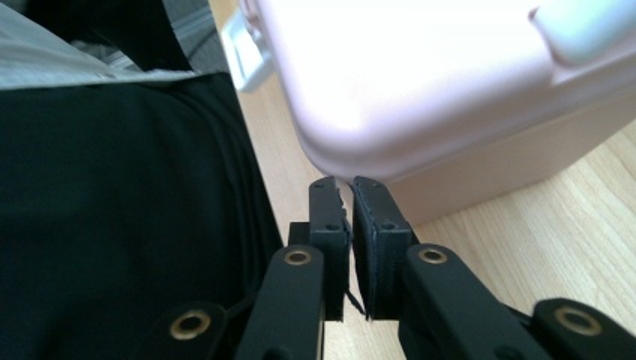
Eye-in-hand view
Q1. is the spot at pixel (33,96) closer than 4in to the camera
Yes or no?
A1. no

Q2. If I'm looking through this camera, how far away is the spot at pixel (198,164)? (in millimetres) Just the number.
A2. 272

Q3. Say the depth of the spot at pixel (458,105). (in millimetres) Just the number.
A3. 96

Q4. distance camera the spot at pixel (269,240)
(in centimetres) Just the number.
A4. 27.8

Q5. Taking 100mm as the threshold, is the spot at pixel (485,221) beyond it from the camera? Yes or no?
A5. yes

